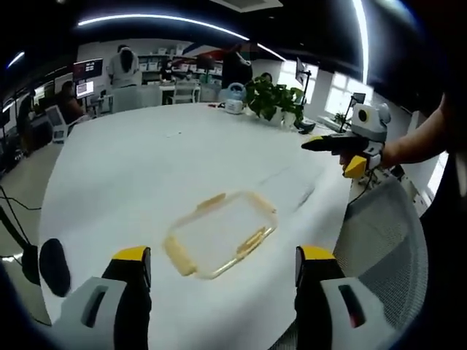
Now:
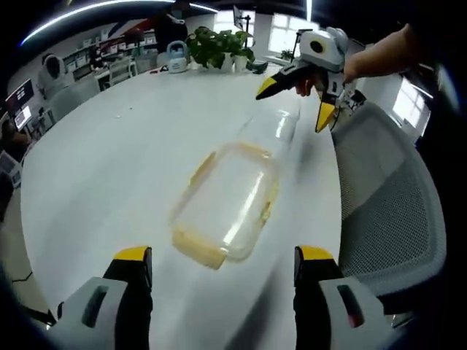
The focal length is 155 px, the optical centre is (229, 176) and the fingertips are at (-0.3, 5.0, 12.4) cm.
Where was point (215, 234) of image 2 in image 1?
[197, 252]
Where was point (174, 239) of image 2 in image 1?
[165, 240]
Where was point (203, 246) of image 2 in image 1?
[182, 254]
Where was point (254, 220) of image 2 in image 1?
[232, 255]
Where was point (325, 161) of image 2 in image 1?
[325, 230]
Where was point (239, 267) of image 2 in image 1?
[202, 282]
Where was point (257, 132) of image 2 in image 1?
[275, 189]
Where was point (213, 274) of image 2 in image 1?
[180, 278]
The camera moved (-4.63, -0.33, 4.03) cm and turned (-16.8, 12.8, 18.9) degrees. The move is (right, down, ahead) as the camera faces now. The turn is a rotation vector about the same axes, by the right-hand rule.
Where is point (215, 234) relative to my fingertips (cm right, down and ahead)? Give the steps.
Same point in image 1: (197, 252)
Lens distortion: small
Corrected for the turn = (197, 252) rotated by (16.8, -12.8, -18.9) degrees = (183, 216)
Shift in x = 183 - 215 = -32 px
Pixels from centre = 183 - 229 = -46 px
Depth = (focal length * move right - pixels from centre * move ahead) / shift = (155 * (-4.63) - (-46) * 4.03) / (-32) = (-717.65 - (-185.38)) / (-32) = -532.27 / (-32) = 16.6 cm
Right of the camera ≈ -1.6 cm
Down from the camera ≈ 6.6 cm
From the fingertips = (right, down, depth) - fingertips = (-1.6, 6.6, 16.6) - (-0.3, 5.0, 12.4) = (-1.3, 1.6, 4.2) cm
Would the fingertips close on that exact spot? no
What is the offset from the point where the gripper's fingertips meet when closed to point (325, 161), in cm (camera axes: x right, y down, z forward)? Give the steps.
Same point in image 1: (325, 230)
Lens distortion: too large to triangulate
Depth ≈ 27.7 cm
Right of the camera ≈ 19.9 cm
Down from the camera ≈ -3.1 cm
From the fingertips = (right, down, depth) - fingertips = (19.9, -3.1, 27.7) - (-0.3, 5.0, 12.4) = (20.2, -8.1, 15.3) cm
Would the fingertips close on that exact spot? no
